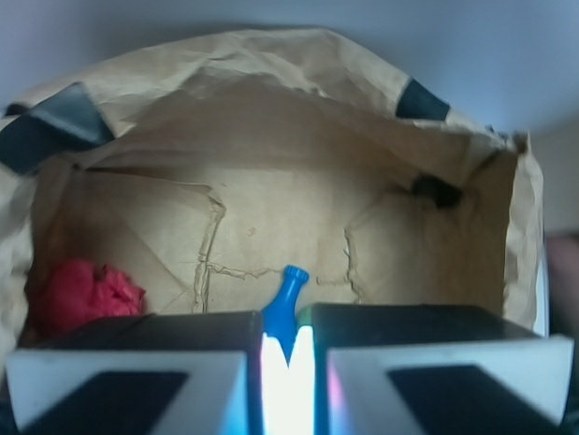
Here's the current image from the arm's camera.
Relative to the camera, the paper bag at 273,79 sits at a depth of 13.6 cm.
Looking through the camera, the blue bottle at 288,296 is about 20.9 cm away.
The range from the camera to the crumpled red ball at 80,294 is 15.0 cm.
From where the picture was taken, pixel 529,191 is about 13.3 cm away.
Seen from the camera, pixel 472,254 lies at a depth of 17.6 cm.
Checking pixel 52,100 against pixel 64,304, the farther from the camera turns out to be pixel 64,304.
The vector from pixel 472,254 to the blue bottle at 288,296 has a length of 11.5 cm.
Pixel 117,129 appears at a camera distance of 11.3 cm.
